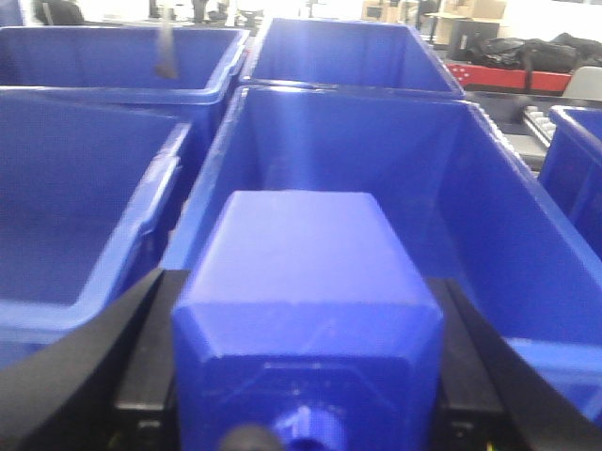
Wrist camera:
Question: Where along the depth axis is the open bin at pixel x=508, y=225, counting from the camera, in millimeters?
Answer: The camera is 516mm from the open bin at pixel x=508, y=225.

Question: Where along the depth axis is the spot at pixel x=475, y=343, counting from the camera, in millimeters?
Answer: The camera is 89mm from the spot at pixel x=475, y=343.

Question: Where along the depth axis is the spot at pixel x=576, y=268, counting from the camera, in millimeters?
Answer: The camera is 397mm from the spot at pixel x=576, y=268.

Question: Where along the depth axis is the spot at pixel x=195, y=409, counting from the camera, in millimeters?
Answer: The camera is 73mm from the spot at pixel x=195, y=409.

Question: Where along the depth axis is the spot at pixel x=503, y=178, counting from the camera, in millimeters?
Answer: The camera is 538mm from the spot at pixel x=503, y=178.

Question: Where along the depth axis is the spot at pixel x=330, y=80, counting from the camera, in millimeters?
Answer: The camera is 1115mm from the spot at pixel x=330, y=80.

